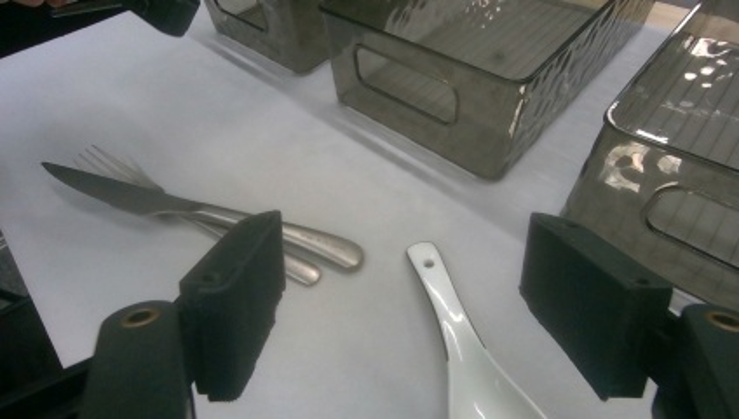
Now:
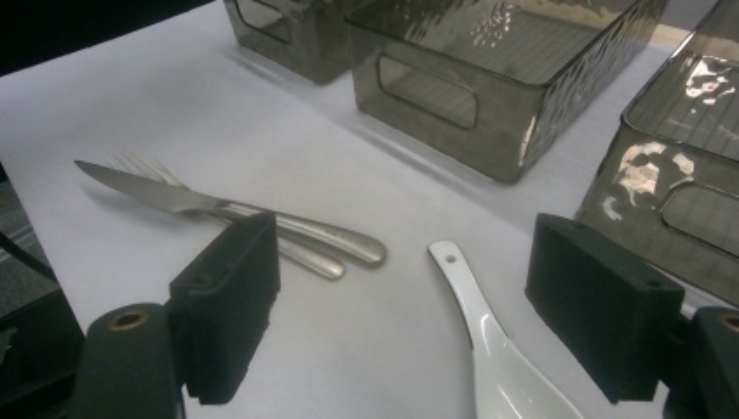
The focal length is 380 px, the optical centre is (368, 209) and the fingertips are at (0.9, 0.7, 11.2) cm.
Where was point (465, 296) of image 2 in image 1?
[442, 302]
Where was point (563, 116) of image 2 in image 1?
[550, 107]
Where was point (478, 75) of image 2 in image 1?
[457, 69]
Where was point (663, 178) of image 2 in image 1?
[648, 180]
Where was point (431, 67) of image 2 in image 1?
[409, 59]
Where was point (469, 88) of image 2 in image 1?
[448, 82]
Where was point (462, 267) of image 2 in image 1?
[440, 273]
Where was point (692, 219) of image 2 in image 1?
[678, 222]
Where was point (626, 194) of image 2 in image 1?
[611, 194]
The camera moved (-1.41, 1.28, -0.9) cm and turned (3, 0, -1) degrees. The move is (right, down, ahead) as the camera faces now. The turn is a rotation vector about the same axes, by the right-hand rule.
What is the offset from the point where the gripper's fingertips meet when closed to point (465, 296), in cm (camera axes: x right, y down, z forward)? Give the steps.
Same point in image 1: (442, 302)
Lens distortion: small
Corrected for the turn = (442, 302) rotated by (-3, 0, 1) degrees = (441, 325)
Parallax in y = 325 - 296 = 29 px
Pixels from centre = 325 - 209 = 116 px
Depth = (focal length · move down - pixels from centre · move ahead) / parallax = (380 · 1.28 - 116 · (-0.9)) / 29 = (486.4 - (-104.4)) / 29 = 590.8 / 29 = 20.4 cm
Right of the camera = (x - centre x) · depth / focal length = (465 - 368) · 20.4 / 380 = 5.2 cm
Down from the camera = (y - centre y) · depth / focal length = (296 - 209) · 20.4 / 380 = 4.7 cm
From the fingertips = (right, down, depth) - fingertips = (5.2, 4.7, 20.4) - (0.9, 0.7, 11.2) = (4.3, 4.0, 9.2) cm
Between the fingers? no
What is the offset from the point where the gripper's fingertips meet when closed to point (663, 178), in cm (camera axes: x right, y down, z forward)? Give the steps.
Same point in image 1: (648, 180)
Lens distortion: small
Corrected for the turn = (648, 180) rotated by (-3, 0, 1) degrees = (648, 205)
Parallax in y = 205 - 178 = 27 px
Pixels from centre = 205 - 209 = -4 px
Depth = (focal length · move down - pixels from centre · move ahead) / parallax = (380 · 1.28 - (-4) · (-0.9)) / 27 = (486.4 - 3.6) / 27 = 482.8 / 27 = 17.9 cm
Right of the camera = (x - centre x) · depth / focal length = (663 - 368) · 17.9 / 380 = 13.9 cm
Down from the camera = (y - centre y) · depth / focal length = (178 - 209) · 17.9 / 380 = -1.5 cm
From the fingertips = (right, down, depth) - fingertips = (13.9, -1.5, 17.9) - (0.9, 0.7, 11.2) = (13.0, -2.2, 6.7) cm
Between the fingers? no
